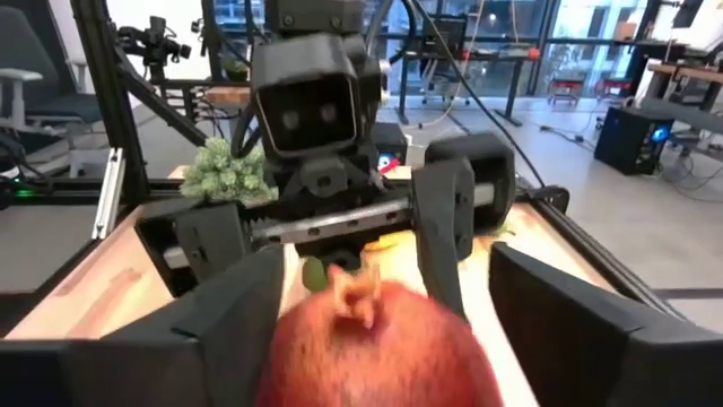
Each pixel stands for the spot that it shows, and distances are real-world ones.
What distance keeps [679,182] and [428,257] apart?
370.9 centimetres

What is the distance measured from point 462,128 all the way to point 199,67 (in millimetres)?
2657

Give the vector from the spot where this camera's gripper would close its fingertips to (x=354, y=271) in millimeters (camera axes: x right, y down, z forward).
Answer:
(-14, 22, 97)

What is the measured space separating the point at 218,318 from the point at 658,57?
14.794 ft

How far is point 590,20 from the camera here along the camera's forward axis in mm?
4237

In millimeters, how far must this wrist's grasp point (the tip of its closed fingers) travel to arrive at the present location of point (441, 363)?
32

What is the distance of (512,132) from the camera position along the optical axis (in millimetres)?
3999

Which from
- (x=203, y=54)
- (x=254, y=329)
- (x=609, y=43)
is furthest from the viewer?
(x=609, y=43)

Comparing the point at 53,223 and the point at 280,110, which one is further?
the point at 53,223

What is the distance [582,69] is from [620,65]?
40.0cm

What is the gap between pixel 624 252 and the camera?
2005 mm

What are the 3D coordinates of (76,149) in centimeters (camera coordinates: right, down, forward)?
(-213.8, -37.9, 274.3)

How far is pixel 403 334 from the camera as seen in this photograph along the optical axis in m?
0.089

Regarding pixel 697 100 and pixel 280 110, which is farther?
pixel 697 100

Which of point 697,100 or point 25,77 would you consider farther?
point 697,100

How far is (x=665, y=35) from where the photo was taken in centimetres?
334.9

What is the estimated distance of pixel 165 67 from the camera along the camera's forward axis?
172.2cm

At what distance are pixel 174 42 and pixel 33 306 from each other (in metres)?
1.693

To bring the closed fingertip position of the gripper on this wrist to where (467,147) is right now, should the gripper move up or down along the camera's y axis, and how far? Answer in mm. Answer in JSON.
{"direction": "up", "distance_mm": 43}

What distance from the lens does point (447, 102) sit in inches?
176.54

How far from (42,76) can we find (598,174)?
410.7 centimetres

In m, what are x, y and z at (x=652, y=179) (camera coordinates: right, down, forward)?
(2.373, -0.170, 2.949)

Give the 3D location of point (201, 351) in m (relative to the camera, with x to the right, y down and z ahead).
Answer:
(-0.026, 0.025, 0.060)

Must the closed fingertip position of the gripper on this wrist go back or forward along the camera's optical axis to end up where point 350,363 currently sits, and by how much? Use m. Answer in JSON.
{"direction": "back", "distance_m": 0.024}

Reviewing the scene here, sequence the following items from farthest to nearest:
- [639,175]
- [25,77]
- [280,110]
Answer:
[639,175], [25,77], [280,110]

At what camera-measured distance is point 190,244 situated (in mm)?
162

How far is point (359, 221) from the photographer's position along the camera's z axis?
0.609ft
